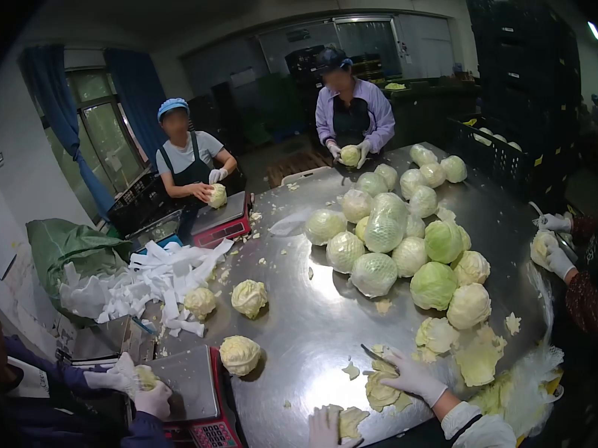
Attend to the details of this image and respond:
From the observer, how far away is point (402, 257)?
0.626 metres

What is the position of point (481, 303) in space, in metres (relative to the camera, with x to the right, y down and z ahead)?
(0.459, 0.200, 0.419)

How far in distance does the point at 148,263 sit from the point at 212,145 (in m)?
0.860

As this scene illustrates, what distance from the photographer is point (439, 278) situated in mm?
496

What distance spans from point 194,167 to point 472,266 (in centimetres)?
152.7

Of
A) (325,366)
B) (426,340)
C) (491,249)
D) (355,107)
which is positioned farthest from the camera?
(355,107)

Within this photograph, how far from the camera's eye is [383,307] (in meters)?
0.624

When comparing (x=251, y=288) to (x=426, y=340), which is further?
(x=251, y=288)

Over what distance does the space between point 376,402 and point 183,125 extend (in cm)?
162.0

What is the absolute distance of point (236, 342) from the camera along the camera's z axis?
563mm

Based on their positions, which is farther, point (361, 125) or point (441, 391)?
point (361, 125)

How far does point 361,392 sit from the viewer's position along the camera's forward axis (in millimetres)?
452

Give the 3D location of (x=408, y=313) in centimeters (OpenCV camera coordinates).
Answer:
(31.9, 26.2, 58.1)

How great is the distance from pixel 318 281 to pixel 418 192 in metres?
0.535

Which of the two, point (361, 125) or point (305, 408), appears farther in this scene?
point (361, 125)

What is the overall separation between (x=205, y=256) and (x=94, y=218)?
295.0cm

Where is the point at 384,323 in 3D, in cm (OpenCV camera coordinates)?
(24.4, 28.9, 59.0)

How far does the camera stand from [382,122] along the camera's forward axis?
4.235 feet

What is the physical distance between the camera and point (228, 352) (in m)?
0.534

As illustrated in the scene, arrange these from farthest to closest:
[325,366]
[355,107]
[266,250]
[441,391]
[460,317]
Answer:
1. [355,107]
2. [266,250]
3. [325,366]
4. [460,317]
5. [441,391]

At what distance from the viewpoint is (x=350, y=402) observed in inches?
17.15

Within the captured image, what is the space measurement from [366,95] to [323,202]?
2.519 feet

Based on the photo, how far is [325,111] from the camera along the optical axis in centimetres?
136.8
